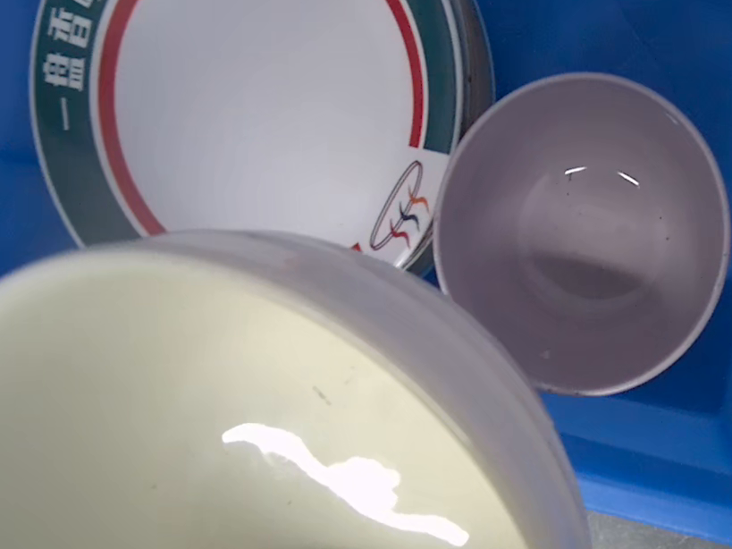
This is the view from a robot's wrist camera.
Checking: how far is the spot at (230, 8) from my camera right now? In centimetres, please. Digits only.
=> 31.2
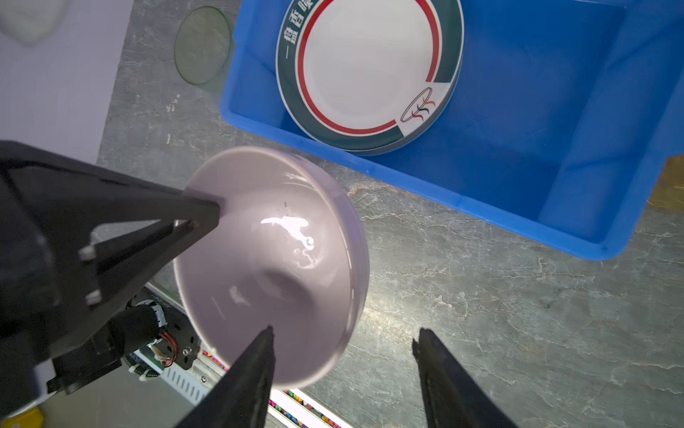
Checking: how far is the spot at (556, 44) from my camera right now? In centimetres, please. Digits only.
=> 25.0
